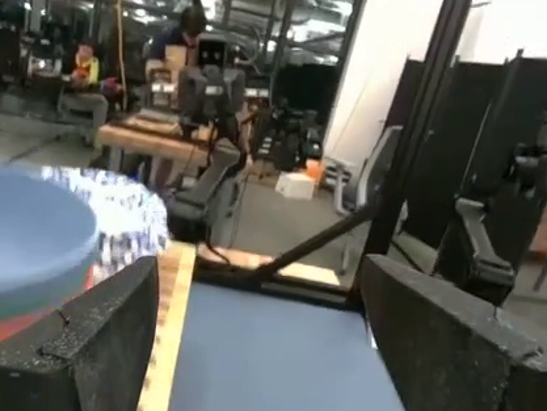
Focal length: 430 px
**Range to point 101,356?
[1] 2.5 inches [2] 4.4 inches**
[1]

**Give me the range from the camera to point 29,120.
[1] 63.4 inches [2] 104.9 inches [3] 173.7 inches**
[3]

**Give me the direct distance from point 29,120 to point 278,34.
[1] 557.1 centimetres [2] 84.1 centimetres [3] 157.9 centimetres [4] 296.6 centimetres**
[4]

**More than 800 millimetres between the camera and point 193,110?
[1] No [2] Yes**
[1]

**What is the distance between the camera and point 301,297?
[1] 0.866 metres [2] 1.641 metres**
[1]

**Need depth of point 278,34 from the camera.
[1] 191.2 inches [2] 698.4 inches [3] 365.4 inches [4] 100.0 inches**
[1]

